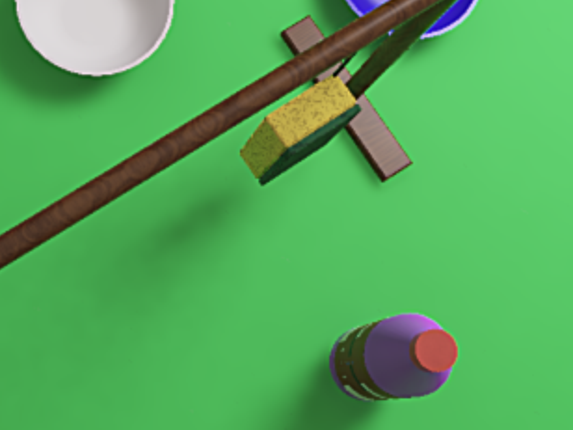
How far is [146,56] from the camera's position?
874 mm

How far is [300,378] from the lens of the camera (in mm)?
890

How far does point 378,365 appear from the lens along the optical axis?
31.12 inches

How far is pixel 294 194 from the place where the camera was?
92.2 centimetres

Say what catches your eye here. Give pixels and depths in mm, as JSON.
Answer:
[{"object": "bottle", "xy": [393, 358], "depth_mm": 781}]

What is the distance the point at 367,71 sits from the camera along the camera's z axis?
863mm

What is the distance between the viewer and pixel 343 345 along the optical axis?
0.871m

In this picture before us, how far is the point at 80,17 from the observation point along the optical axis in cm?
90.4

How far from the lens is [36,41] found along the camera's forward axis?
0.862 meters
